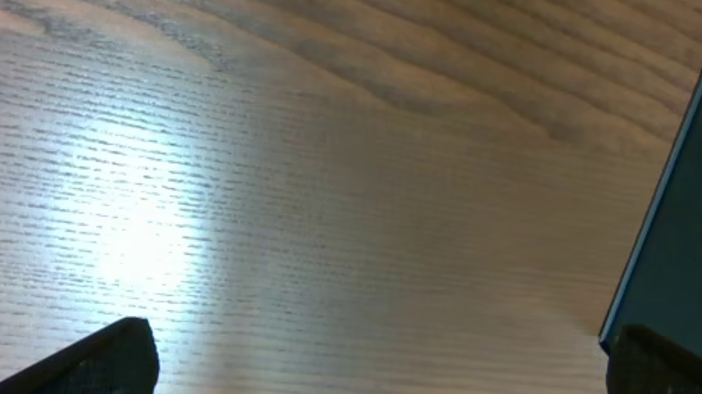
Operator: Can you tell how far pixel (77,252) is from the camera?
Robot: The camera sees pixel (77,252) at a depth of 22.6 cm.
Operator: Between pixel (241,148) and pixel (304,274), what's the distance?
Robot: In the real scene, pixel (241,148) and pixel (304,274) are separated by 7.3 cm, point to point.
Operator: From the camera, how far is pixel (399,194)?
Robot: From the viewpoint of this photo, pixel (399,194) is 24.2 cm away.
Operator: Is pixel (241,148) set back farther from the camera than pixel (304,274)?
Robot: No.
